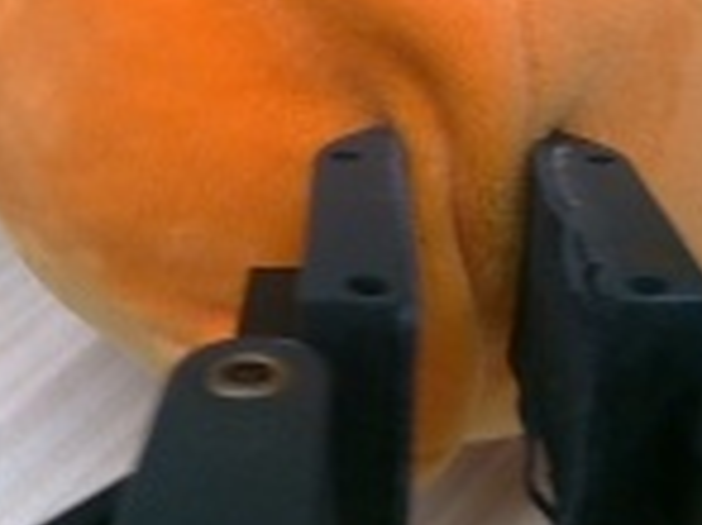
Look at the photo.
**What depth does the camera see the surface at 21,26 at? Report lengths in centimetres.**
12.8 centimetres

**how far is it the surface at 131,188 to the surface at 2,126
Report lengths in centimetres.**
3.6 centimetres

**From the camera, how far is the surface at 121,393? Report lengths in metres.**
0.189 metres

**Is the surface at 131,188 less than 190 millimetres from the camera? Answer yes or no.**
yes

